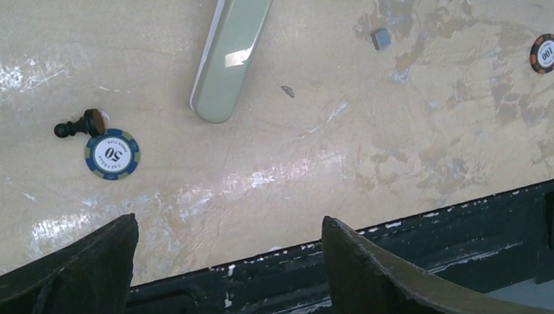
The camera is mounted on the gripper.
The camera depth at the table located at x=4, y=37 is 241 millimetres.
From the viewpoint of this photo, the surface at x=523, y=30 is 395 millimetres away.
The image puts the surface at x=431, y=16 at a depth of 354 millimetres.
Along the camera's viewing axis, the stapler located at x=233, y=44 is 249 millimetres out.
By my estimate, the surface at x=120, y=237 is 122 millimetres from the camera.
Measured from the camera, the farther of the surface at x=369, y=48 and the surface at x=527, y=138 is the surface at x=527, y=138.
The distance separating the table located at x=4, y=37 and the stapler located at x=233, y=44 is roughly 156 millimetres.
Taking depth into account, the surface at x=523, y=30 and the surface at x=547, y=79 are 64 millimetres apart.
